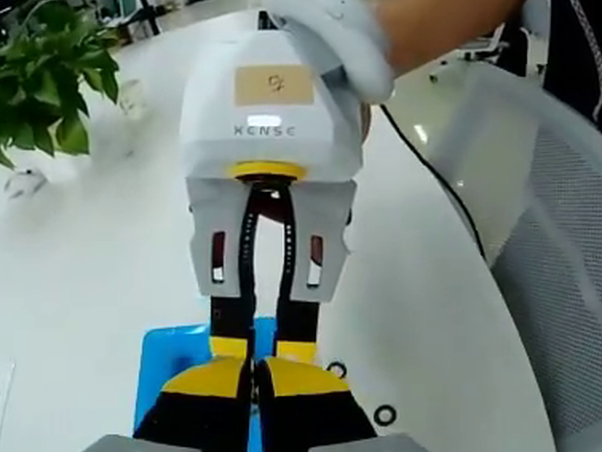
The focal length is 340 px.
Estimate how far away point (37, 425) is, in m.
0.255
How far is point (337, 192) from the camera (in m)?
0.161
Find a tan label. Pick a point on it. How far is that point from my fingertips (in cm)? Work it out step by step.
Where the fingertips would meet: pixel (263, 363), depth ≈ 11.6 cm
Tan label: pixel (286, 85), depth ≈ 10.2 cm
Ahead = object depth - fingertip depth = 10.2 - 11.6 = -1.4 cm
Right of the fingertips ≈ 0.7 cm
Down from the fingertips ≈ -9.7 cm
Straight-line distance = √(ahead² + right² + down²) = √((-1.4)² + 0.7² + (-9.7)²) = 9.8 cm
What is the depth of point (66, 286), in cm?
40.3
